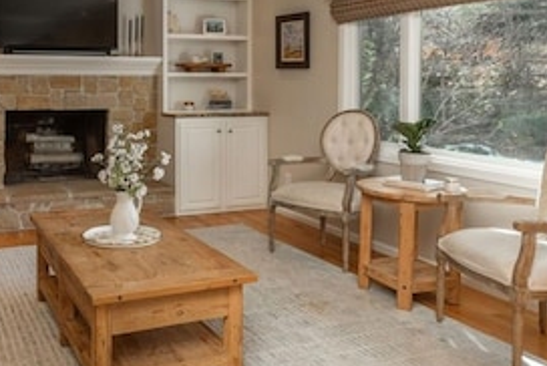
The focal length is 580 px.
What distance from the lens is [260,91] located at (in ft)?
18.6

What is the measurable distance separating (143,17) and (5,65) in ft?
4.83

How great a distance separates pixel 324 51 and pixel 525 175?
6.21 feet

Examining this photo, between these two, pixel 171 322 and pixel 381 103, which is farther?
pixel 381 103

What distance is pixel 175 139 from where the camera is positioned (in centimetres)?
514

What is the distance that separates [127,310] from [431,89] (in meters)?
2.73

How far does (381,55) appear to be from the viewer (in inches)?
175

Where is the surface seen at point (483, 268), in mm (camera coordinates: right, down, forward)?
(886, 347, 2863)

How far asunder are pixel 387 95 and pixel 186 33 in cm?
216

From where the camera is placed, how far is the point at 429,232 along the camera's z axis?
161 inches

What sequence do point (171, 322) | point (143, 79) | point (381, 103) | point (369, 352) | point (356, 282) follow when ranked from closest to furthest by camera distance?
point (171, 322), point (369, 352), point (356, 282), point (381, 103), point (143, 79)

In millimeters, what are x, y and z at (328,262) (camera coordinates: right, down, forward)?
(328, 501, 4128)

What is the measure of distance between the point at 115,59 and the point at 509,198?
3.38 meters

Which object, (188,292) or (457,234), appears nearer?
(188,292)

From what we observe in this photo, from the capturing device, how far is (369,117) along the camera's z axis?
4.32m

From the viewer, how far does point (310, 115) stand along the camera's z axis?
503 cm

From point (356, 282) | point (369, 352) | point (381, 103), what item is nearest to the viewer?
point (369, 352)

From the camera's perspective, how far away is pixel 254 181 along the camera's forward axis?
221 inches

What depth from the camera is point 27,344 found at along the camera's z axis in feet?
8.63

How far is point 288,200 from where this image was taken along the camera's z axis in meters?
4.15

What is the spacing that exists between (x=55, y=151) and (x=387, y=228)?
3140mm

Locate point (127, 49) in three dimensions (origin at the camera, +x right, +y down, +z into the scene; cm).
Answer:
(-142, -130, 539)

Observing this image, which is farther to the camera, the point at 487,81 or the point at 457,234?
the point at 487,81
